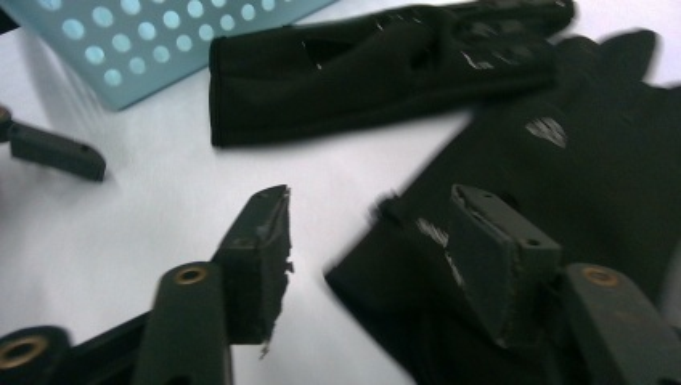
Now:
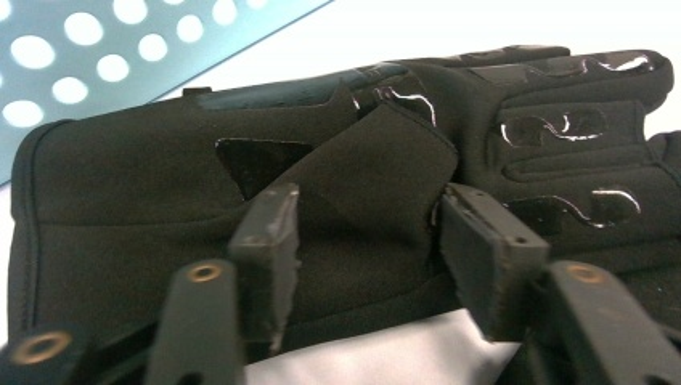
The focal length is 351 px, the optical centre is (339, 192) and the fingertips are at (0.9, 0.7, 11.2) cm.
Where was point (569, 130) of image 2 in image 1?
[502, 30]
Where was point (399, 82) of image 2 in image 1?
[404, 14]
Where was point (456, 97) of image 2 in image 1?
[438, 17]
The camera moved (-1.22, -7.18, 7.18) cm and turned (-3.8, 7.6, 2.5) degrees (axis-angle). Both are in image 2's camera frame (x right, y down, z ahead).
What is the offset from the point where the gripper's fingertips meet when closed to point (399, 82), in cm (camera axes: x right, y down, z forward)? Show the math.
Same point in image 1: (404, 14)
Lens distortion: small
Corrected for the turn = (404, 14) rotated by (3.8, -7.6, -2.5) degrees = (350, -15)
Shift in y = -15 − 82 = -97 px
Pixels from centre = -15 − 192 = -207 px
Depth = (focal length × move down − pixels from centre × move ahead) / shift = (351 × (-7.18) − (-207) × 7.18) / (-97) = (-2520.18 − (-1486.26)) / (-97) = -1033.92 / (-97) = 10.7 cm
Right of the camera = (x − centre x) × depth / focal length = (399 − 339) × 10.7 / 351 = 1.8 cm
Down from the camera = (y − centre y) × depth / focal length = (82 − 192) × 10.7 / 351 = -3.4 cm
From the fingertips = (right, down, depth) − fingertips = (1.8, -3.4, 10.7) − (0.9, 0.7, 11.2) = (0.9, -4.1, -0.5) cm
If I closed now, would that point be between the fingertips? no
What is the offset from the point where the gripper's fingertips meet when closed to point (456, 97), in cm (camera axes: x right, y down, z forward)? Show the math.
Same point in image 1: (438, 17)
Lens distortion: small
Corrected for the turn = (438, 17) rotated by (3.8, -7.6, -2.5) degrees = (384, -11)
Shift in y = -11 − 97 = -108 px
Pixels from centre = -11 − 192 = -203 px
Depth = (focal length × move down − pixels from centre × move ahead) / shift = (351 × (-7.18) − (-203) × 7.18) / (-108) = (-2520.18 − (-1457.54)) / (-108) = -1062.64 / (-108) = 9.8 cm
Right of the camera = (x − centre x) × depth / focal length = (456 − 339) × 9.8 / 351 = 3.3 cm
Down from the camera = (y − centre y) × depth / focal length = (97 − 192) × 9.8 / 351 = -2.7 cm
From the fingertips = (right, down, depth) − fingertips = (3.3, -2.7, 9.8) − (0.9, 0.7, 11.2) = (2.4, -3.4, -1.4) cm
If I closed now, would that point be between the fingertips? no
